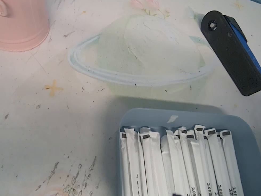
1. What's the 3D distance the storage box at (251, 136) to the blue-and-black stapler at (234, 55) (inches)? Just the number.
5.6
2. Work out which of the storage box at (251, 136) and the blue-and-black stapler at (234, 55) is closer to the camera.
storage box
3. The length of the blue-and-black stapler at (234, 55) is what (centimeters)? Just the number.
15.8
